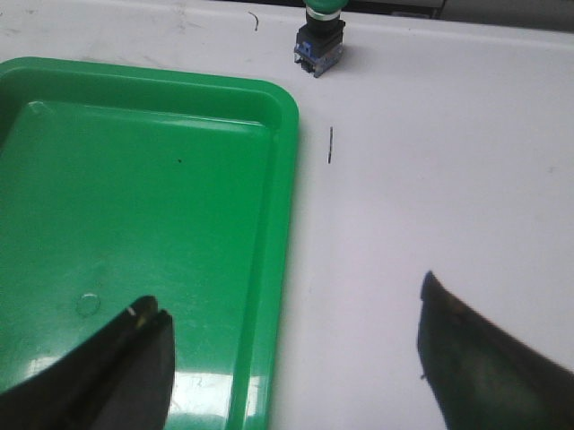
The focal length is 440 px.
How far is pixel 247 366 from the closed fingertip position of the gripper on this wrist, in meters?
0.167

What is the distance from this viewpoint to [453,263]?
0.331 meters

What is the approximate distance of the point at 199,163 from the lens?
363mm

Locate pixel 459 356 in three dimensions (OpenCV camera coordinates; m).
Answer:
(0.036, 0.031, 0.091)

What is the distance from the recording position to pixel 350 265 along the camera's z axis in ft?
1.074

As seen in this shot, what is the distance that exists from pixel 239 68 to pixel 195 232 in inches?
6.82

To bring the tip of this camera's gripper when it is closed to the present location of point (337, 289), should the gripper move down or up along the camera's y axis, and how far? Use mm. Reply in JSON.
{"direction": "down", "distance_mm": 29}

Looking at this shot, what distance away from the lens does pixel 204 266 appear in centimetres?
32.1

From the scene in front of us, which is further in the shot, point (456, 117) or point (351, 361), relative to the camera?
point (456, 117)

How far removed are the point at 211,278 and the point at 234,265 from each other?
0.062ft

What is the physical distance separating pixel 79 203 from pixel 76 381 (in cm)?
29.5

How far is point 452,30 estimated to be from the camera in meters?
0.451

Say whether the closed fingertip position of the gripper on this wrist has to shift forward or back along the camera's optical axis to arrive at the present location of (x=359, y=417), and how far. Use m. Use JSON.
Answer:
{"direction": "forward", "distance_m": 0.163}

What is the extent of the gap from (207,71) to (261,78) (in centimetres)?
5.1

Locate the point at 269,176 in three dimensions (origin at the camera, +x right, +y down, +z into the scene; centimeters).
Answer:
(-1.2, -2.2, 34.7)

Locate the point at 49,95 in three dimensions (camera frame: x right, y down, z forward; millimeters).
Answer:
(-201, -94, 382)

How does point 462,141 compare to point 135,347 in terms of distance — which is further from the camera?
point 462,141

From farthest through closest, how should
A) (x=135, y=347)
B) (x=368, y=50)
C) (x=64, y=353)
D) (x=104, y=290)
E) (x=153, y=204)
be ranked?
(x=368, y=50)
(x=153, y=204)
(x=104, y=290)
(x=64, y=353)
(x=135, y=347)

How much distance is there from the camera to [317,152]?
1.228ft

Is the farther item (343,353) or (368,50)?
(368,50)

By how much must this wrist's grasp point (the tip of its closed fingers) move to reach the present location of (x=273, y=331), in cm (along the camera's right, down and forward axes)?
(-0.9, 4.7, 15.7)

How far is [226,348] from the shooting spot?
0.966 ft

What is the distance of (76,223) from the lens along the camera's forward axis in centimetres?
33.3

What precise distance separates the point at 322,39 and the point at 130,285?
25.5 cm

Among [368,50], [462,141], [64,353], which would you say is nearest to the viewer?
[64,353]

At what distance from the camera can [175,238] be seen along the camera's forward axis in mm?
330

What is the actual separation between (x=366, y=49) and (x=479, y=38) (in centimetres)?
11.7
